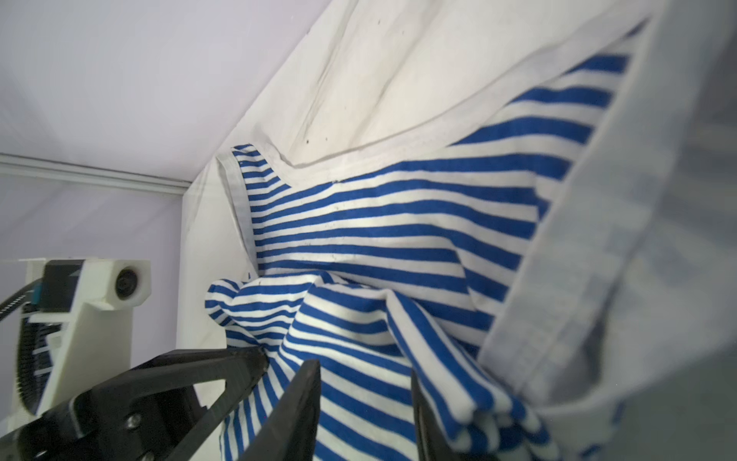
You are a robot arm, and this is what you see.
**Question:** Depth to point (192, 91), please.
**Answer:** ~31.1 centimeters

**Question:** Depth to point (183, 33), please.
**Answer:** ~23.3 centimeters

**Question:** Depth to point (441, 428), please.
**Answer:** ~6.5 centimeters

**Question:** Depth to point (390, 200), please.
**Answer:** ~11.9 centimeters

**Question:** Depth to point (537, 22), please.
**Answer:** ~7.8 centimeters

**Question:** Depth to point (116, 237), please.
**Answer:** ~57.3 centimeters

